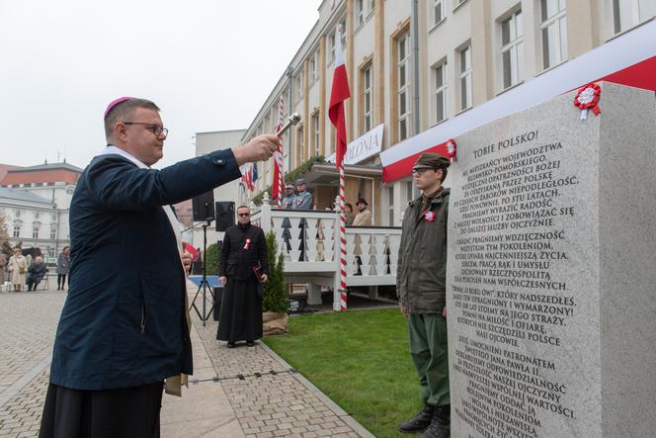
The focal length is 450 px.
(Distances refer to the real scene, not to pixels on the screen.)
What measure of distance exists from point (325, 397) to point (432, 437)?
1373mm

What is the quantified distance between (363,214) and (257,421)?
308 inches

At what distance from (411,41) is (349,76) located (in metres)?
5.10

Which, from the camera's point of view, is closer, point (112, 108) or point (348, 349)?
point (112, 108)

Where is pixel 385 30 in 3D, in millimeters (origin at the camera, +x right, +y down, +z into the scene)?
(2136, -6975, 16625)

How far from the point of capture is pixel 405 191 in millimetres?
14906

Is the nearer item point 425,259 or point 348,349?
point 425,259

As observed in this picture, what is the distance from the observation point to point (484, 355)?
250 cm

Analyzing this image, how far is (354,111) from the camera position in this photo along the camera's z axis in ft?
61.6

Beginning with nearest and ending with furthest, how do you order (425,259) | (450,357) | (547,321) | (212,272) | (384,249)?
(547,321), (450,357), (425,259), (384,249), (212,272)

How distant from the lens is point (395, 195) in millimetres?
15195

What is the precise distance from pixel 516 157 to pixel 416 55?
42.4 ft

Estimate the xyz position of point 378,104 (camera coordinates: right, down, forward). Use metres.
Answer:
(1.88, -4.22, 16.58)

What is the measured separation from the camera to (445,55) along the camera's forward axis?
1333 centimetres

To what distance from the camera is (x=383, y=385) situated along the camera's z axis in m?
4.70

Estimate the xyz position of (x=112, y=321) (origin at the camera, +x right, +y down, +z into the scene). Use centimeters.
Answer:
(-87, 41, 180)

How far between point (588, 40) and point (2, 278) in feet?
78.8

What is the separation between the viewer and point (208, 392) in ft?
15.6

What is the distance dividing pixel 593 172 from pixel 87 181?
2129mm

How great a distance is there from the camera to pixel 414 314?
3680mm

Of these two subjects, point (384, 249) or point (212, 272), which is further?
point (212, 272)

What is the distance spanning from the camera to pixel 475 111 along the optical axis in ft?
36.2

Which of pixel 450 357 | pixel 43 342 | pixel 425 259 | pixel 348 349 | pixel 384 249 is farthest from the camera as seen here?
pixel 384 249
